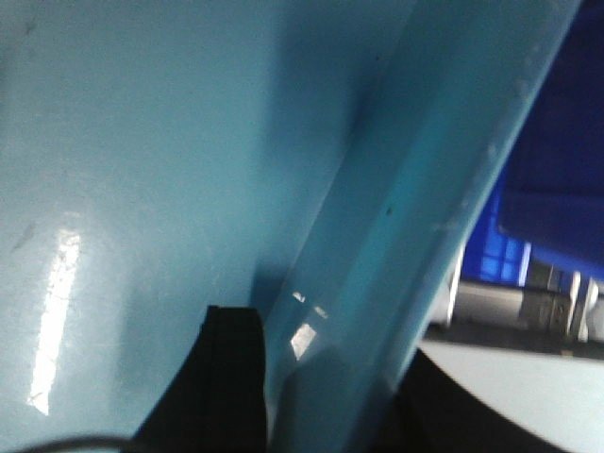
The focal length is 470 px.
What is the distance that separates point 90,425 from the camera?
0.542 feet

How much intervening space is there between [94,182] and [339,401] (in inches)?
4.23

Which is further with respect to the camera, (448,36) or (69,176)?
(69,176)

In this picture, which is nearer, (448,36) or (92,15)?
(448,36)

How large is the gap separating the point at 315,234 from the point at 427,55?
0.065m

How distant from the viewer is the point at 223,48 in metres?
0.149

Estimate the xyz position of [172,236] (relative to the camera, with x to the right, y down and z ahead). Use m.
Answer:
(-0.044, 0.009, 0.159)

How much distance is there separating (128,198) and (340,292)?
8.2 centimetres

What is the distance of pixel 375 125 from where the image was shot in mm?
144

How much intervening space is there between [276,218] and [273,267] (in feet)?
0.059

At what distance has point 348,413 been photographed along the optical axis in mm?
77

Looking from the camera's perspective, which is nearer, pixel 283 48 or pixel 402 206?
pixel 402 206

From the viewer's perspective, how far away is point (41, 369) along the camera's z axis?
0.157 metres

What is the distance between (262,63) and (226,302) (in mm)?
83

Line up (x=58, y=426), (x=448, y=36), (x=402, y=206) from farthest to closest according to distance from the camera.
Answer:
(x=58, y=426), (x=448, y=36), (x=402, y=206)

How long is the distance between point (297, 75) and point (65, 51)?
7.1cm

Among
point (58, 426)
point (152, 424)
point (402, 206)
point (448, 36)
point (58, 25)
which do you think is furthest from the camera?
point (58, 426)

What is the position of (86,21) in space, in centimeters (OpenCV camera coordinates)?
(-6.4, -5.6, 14.0)

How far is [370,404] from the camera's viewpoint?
0.075 meters

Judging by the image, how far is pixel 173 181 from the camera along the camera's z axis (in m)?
0.155

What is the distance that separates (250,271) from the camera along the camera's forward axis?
166 mm

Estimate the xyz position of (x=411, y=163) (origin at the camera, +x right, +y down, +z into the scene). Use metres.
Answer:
(0.024, -0.010, 0.101)

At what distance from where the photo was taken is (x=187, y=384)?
0.078 metres
